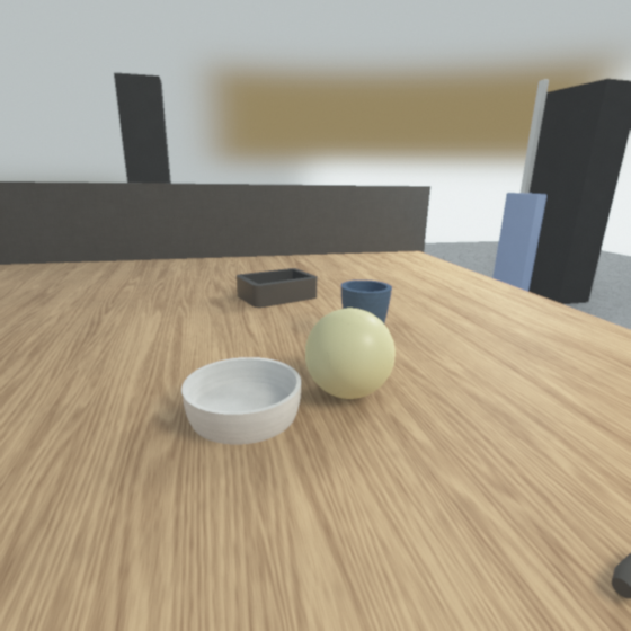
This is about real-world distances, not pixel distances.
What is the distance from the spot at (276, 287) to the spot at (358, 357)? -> 26 cm.
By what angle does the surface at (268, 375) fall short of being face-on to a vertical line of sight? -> 82°.
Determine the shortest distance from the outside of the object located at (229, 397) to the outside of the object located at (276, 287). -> 20 cm.
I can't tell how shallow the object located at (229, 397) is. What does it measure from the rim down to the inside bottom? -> 2 cm.
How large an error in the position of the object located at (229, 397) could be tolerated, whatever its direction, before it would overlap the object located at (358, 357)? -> 1 cm.
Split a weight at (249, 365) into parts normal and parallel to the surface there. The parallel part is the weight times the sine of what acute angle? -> 87°.
